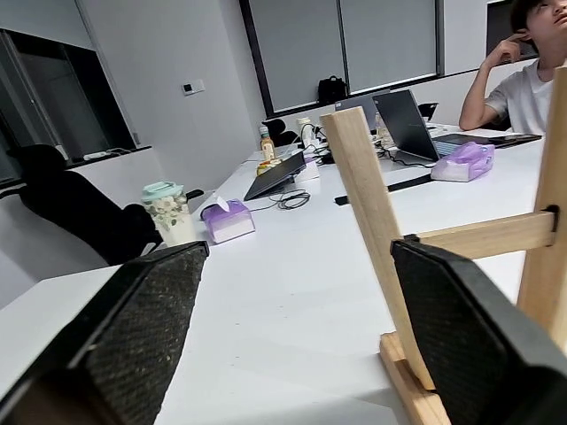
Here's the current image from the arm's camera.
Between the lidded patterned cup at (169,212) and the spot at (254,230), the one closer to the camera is the lidded patterned cup at (169,212).
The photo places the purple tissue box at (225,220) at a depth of 0.58 metres.
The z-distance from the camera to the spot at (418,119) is 0.76 metres.
